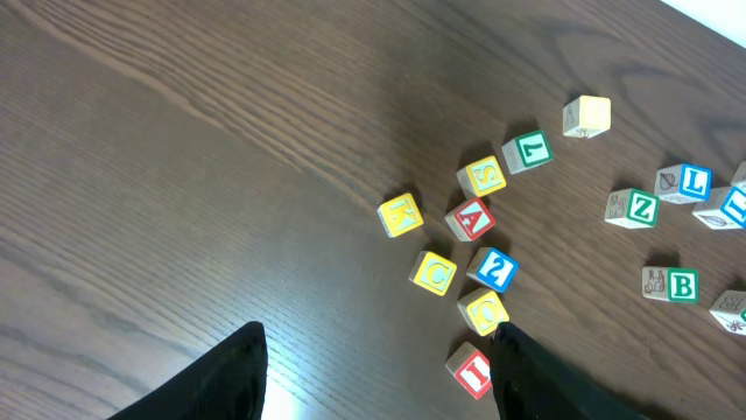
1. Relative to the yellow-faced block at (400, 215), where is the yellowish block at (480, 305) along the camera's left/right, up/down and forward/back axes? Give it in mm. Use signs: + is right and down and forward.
69, 78, -2
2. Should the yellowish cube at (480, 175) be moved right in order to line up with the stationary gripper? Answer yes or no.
No.
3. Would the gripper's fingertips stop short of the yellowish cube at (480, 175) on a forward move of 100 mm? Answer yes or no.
Yes.
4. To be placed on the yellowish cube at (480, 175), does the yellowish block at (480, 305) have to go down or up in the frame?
up
